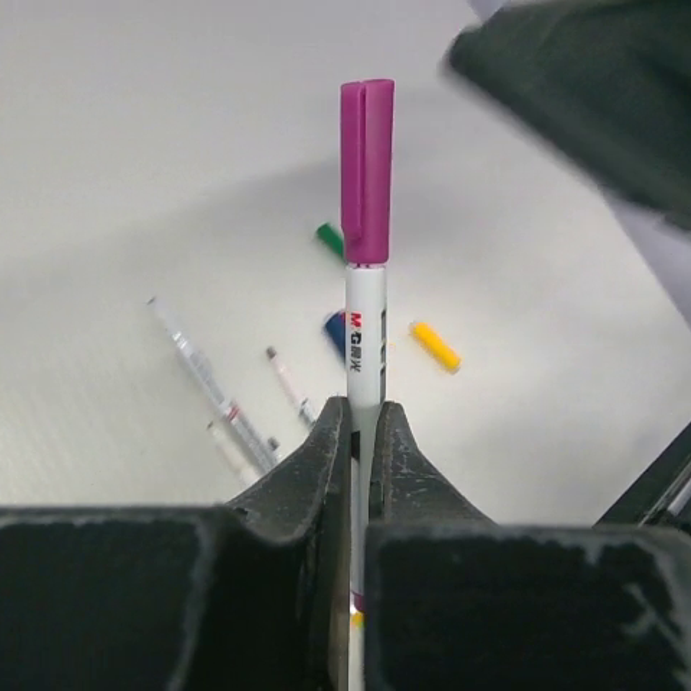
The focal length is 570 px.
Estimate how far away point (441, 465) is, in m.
0.37
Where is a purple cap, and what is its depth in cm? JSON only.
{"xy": [364, 100], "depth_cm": 11.6}
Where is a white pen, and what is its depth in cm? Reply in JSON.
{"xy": [256, 449], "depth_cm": 30.3}
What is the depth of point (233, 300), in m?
0.34
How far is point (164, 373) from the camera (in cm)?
29.6
